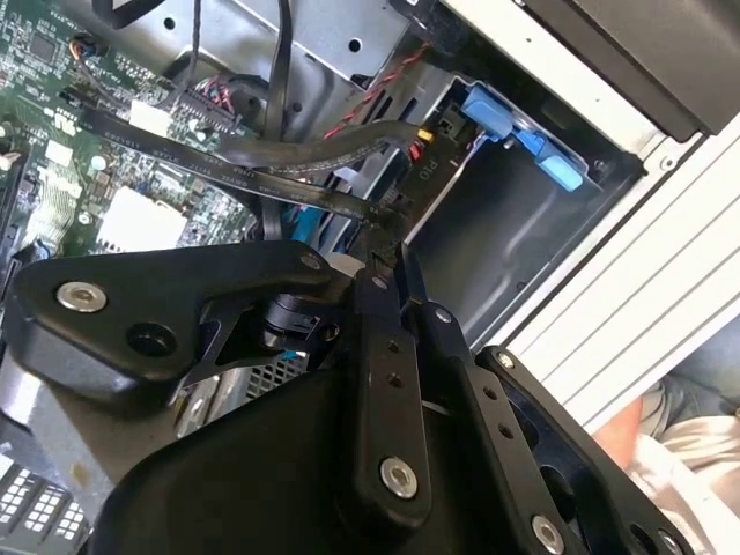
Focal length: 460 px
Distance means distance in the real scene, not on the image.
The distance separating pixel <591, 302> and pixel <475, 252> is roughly 206 mm.
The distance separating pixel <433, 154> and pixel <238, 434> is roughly 108 mm.
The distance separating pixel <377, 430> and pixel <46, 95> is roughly 292 mm.
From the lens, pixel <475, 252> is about 221 mm away.
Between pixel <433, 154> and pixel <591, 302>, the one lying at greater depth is pixel <591, 302>.
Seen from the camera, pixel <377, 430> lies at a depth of 70 mm.
